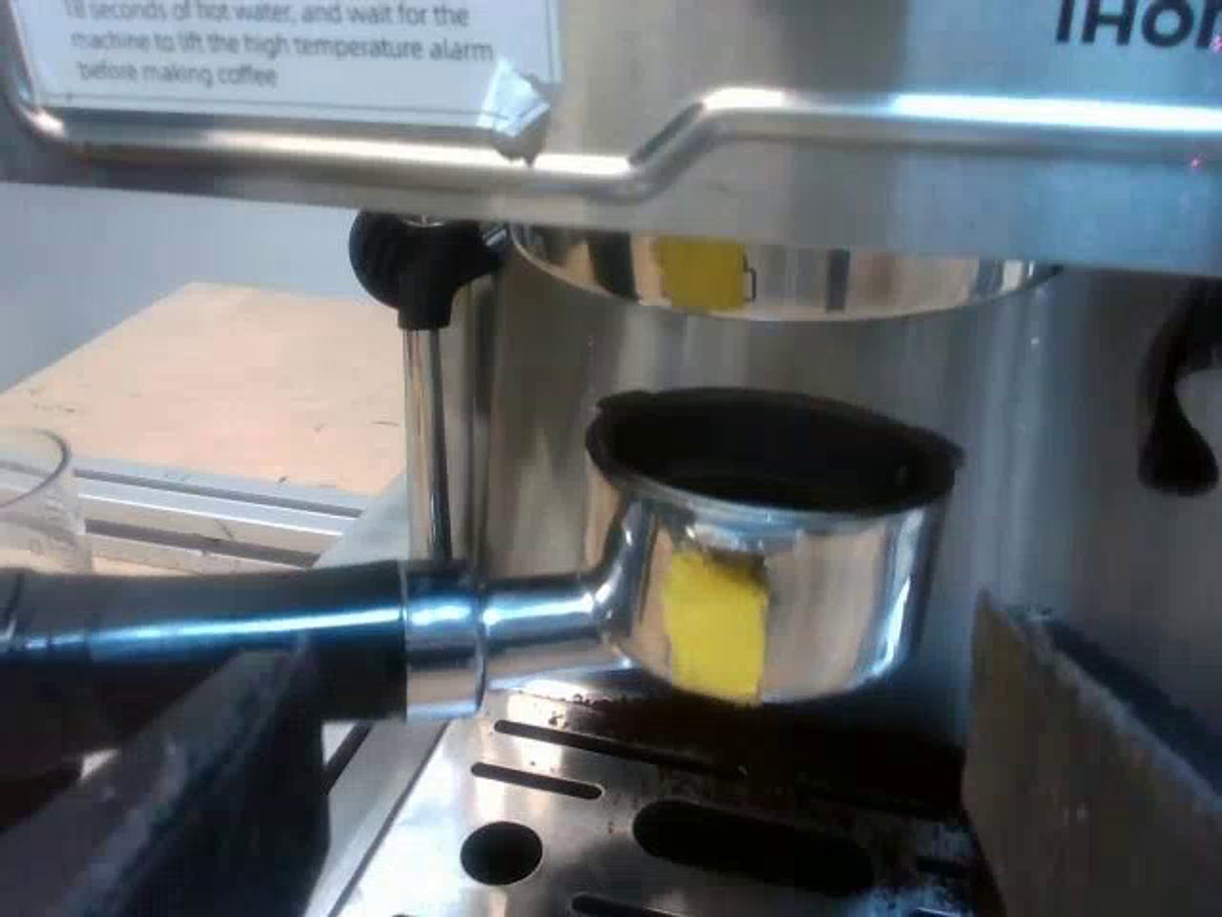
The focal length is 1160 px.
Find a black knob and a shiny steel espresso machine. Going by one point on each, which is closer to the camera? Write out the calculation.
Black knob: at (413, 266), depth ≈ 26.2 cm
Shiny steel espresso machine: at (787, 558), depth ≈ 17.2 cm
Depths: 17.2 < 26.2
Closer to the camera: shiny steel espresso machine
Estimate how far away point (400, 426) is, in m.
0.585
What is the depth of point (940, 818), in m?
0.283
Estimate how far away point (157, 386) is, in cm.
62.5
